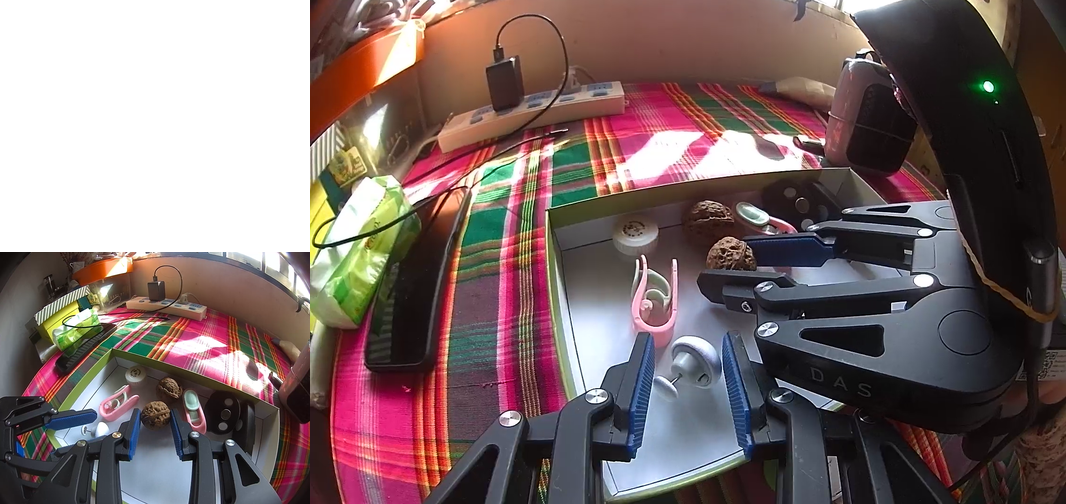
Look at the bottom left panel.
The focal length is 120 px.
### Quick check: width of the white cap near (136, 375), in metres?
My estimate is 0.026 metres.

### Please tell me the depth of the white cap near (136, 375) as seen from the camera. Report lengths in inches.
About 5.7 inches.

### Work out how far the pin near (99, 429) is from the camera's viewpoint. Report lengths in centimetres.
It's 10.6 centimetres away.

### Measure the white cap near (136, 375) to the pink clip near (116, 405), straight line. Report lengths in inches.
Straight line: 1.7 inches.

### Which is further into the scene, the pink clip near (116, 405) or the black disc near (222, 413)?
That would be the pink clip.

